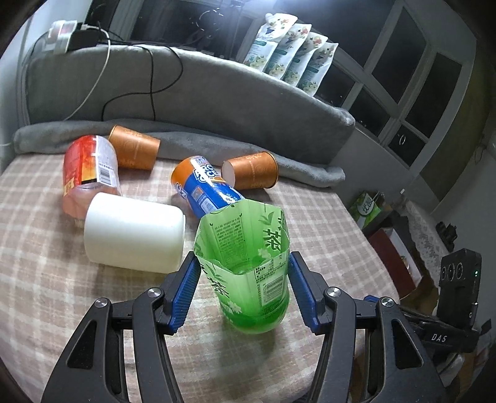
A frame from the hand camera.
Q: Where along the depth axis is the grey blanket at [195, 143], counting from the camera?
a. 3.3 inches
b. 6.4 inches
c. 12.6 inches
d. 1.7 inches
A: c. 12.6 inches
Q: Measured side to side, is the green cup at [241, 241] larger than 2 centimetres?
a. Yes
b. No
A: a. Yes
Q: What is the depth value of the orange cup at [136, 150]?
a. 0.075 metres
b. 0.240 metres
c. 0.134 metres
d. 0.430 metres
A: b. 0.240 metres
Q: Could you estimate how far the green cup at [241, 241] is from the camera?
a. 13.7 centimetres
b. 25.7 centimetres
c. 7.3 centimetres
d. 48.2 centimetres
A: a. 13.7 centimetres
